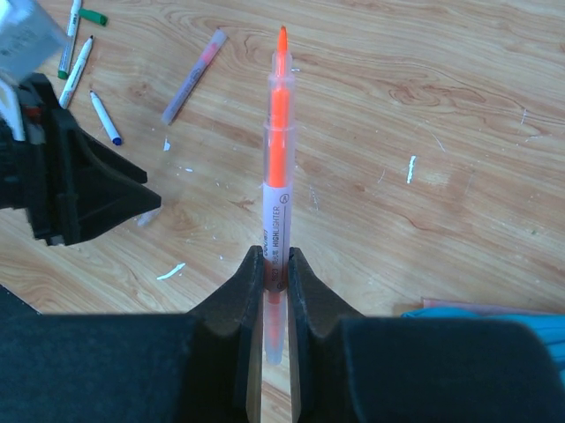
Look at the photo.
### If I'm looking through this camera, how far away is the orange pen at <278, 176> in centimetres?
10.7 centimetres.

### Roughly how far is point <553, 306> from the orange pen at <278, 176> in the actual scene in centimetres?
27.3 centimetres.

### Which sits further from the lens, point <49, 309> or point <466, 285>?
Point <49, 309>.

